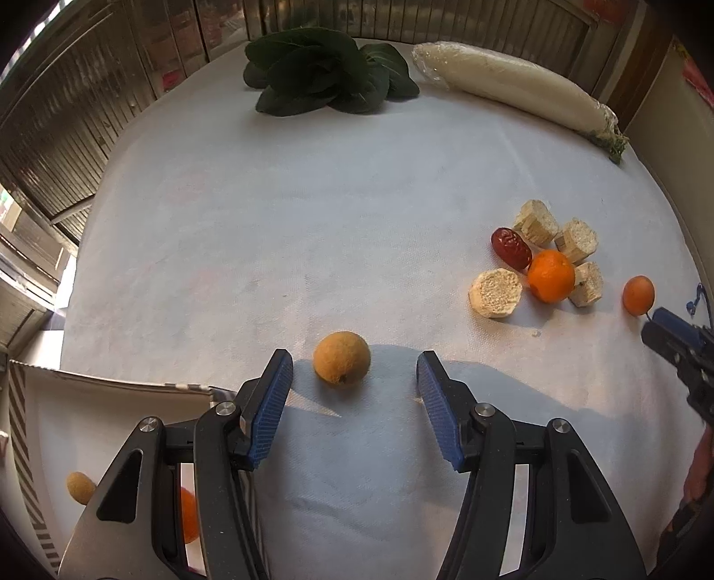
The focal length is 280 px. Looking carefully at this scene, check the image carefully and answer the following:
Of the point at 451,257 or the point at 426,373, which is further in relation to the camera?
the point at 451,257

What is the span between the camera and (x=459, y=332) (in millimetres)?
134

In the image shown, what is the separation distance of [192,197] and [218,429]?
0.553 ft

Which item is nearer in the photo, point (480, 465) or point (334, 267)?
point (480, 465)

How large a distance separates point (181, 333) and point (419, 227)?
5.94 inches

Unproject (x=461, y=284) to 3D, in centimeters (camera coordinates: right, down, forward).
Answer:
(6.0, -0.4, 14.5)

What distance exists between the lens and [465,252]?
0.502 feet

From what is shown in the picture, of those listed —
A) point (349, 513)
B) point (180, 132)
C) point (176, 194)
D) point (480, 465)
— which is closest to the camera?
point (480, 465)

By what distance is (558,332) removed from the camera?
0.440 feet

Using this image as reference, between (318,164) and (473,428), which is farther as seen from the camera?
(318,164)

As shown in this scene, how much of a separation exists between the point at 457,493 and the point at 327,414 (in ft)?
0.26

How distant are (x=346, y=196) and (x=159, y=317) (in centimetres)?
13.8

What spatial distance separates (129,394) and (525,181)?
1.011ft

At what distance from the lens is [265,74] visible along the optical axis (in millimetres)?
190

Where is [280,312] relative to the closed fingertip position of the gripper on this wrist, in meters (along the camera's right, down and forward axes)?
(-0.037, -0.024, 0.006)

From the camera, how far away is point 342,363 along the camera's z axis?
0.352 ft

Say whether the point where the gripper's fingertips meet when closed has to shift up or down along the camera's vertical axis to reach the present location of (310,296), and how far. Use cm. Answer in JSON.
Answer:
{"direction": "up", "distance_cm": 3.2}

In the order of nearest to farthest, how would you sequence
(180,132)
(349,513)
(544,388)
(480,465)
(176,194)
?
(480,465) < (349,513) < (544,388) < (176,194) < (180,132)

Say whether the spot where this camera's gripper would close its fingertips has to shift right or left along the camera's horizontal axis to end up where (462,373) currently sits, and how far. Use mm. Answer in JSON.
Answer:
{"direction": "right", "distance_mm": 55}

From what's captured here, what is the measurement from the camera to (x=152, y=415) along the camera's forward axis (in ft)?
0.35

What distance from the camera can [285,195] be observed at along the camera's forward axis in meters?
0.17

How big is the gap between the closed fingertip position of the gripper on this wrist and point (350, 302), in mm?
31

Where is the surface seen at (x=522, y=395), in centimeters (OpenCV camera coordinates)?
(9.1, 5.6, 12.0)

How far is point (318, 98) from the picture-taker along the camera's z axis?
21.1cm

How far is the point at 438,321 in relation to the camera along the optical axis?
0.447 ft

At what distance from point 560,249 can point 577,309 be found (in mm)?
45

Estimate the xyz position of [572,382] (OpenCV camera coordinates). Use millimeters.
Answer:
(134, 56, 122)
